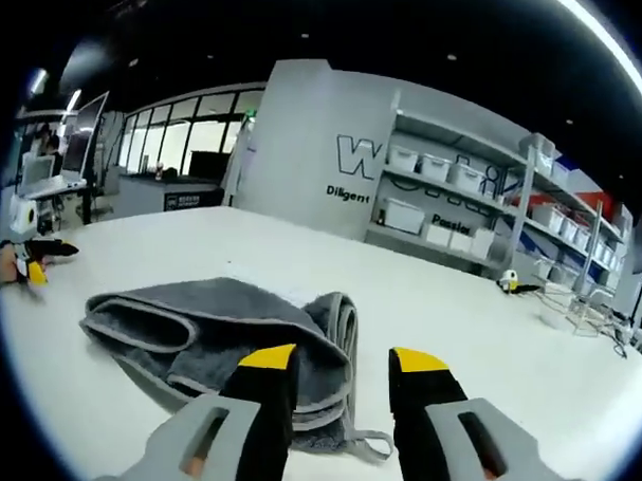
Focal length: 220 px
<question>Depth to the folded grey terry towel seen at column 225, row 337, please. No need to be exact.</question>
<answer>Somewhere near 17cm.</answer>
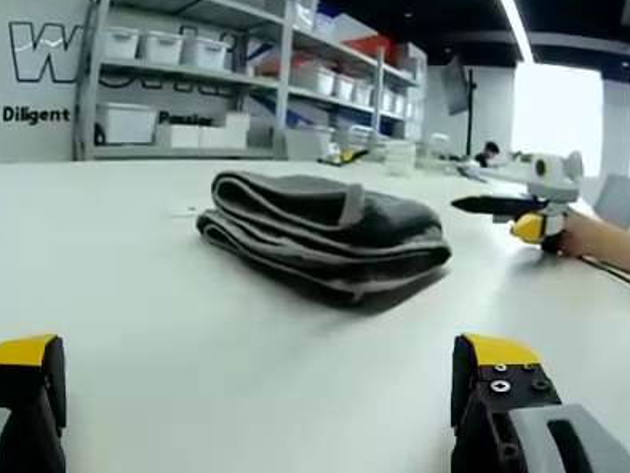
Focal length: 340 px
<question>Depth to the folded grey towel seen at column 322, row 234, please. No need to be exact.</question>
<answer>Somewhere near 24cm.</answer>
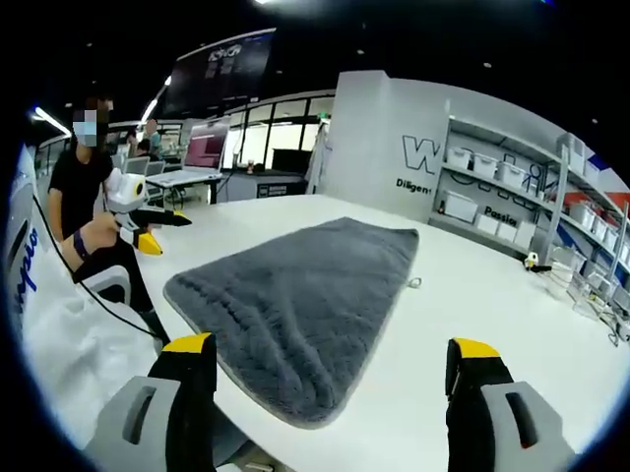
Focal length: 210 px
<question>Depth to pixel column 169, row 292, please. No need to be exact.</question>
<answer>Somewhere near 26cm.</answer>
